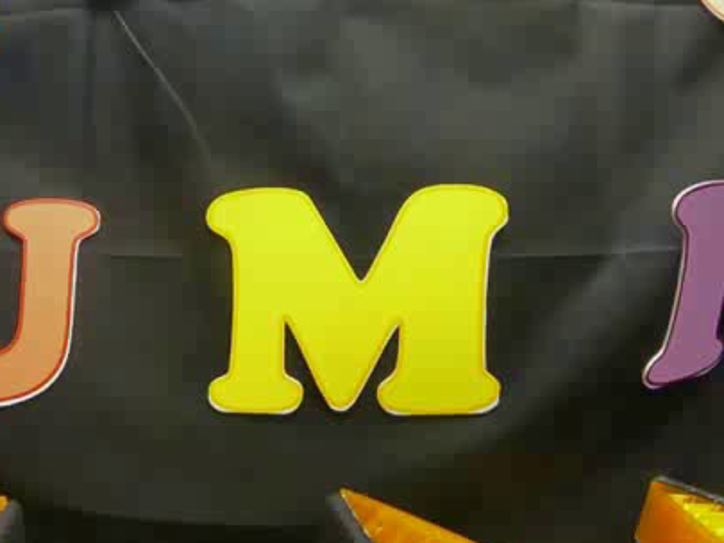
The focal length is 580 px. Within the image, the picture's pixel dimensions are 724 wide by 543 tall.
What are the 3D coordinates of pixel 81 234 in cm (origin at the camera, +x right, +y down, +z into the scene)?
(-30.5, -4.5, 57.1)

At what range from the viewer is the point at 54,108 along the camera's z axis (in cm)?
57.6

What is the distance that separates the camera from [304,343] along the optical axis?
60.7 cm

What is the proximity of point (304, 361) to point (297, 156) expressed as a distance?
0.252 metres

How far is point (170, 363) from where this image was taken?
23.08 inches

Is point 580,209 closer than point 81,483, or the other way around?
point 81,483

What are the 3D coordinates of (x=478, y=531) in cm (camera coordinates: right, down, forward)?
(17.5, 37.3, 66.9)

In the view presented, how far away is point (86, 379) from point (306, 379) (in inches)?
9.55

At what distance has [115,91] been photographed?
590mm

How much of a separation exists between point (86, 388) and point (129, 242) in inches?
7.61

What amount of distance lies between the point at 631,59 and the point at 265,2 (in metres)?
0.509

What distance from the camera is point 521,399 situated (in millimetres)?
657

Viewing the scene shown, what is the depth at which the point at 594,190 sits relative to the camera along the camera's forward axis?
2.210ft

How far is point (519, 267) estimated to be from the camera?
648 millimetres

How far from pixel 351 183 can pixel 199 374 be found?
287 mm

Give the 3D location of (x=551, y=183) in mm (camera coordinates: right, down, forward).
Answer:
(232, -113, 656)

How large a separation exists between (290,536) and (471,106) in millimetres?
604

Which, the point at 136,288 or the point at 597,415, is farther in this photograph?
the point at 597,415

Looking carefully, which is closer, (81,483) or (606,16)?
(81,483)

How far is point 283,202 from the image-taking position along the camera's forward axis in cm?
60.4

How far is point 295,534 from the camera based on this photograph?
0.621m
